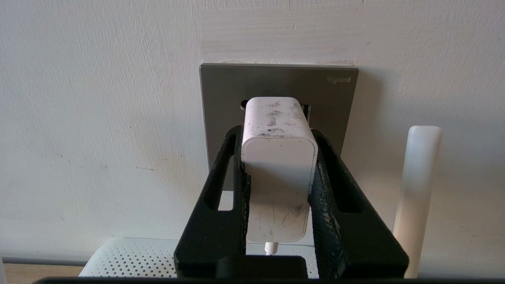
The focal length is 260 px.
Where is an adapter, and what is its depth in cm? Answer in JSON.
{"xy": [278, 157], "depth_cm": 10.1}
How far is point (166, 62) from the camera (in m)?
0.15
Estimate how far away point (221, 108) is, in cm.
15.6
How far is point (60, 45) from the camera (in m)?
0.15
